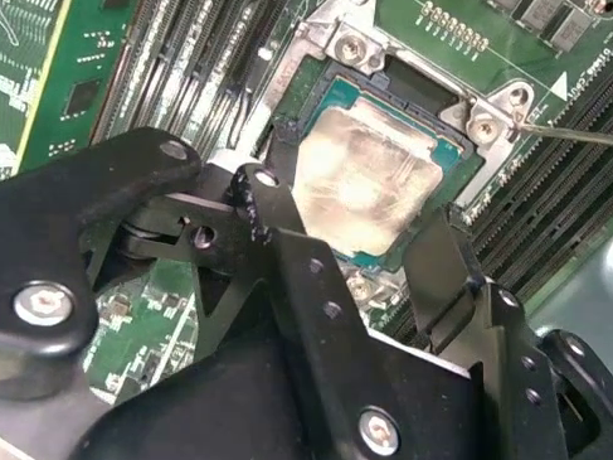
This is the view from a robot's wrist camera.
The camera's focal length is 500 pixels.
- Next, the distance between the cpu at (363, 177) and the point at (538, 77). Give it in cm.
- 5.9 cm
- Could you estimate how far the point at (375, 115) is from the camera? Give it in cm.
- 14.4 cm
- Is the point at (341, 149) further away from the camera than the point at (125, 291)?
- nope
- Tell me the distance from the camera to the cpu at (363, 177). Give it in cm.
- 15.2 cm
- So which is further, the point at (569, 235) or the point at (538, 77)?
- the point at (569, 235)
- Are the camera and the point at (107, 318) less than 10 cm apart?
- nope
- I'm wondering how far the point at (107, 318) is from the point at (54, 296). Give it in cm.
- 14.5 cm
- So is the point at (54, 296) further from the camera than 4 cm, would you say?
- yep
